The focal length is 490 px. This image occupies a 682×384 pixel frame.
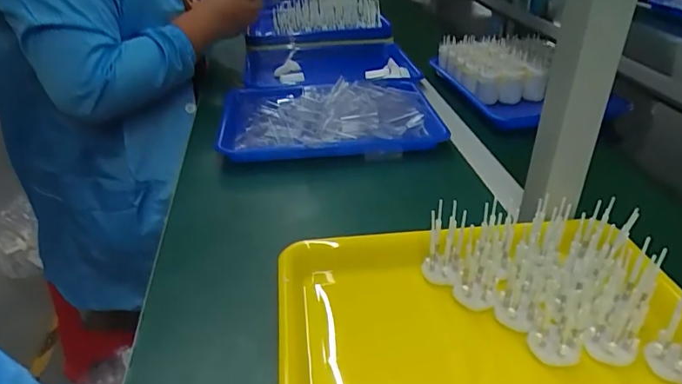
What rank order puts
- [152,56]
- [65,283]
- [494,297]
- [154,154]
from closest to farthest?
[494,297] < [152,56] < [154,154] < [65,283]

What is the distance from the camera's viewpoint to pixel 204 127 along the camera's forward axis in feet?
3.184

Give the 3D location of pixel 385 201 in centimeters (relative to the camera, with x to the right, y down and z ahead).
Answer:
(6.4, 1.3, 70.3)

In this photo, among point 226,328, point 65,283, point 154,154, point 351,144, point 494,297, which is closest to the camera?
point 494,297

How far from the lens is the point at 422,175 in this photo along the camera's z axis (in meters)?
0.709

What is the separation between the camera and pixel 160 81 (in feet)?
2.809

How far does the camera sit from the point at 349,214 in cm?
70.3

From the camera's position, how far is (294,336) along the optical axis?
466mm

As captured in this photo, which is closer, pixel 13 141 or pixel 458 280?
pixel 458 280

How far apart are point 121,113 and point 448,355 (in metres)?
0.704

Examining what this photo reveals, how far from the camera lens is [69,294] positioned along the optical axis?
42.14 inches

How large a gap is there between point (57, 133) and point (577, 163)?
0.849 metres

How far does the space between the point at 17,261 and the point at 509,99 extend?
5.404 feet

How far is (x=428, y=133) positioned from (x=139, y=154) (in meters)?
0.536

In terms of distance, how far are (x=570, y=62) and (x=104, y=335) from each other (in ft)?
3.802

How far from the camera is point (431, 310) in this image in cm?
46.9

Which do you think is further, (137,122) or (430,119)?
(137,122)

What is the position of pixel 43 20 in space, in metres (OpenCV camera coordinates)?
(-0.445, -0.258, 0.736)

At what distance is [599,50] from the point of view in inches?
16.51

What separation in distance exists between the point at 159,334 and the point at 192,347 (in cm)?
3.6

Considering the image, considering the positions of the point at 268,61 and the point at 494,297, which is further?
the point at 268,61

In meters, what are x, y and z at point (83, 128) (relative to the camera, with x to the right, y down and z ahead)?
(-0.458, -0.114, 0.875)

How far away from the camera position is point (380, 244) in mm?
480
